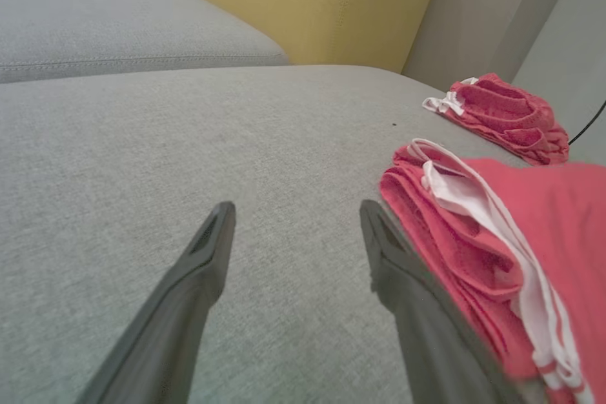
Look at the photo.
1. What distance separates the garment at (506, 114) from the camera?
~35.4 cm
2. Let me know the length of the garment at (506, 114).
~14.3 cm
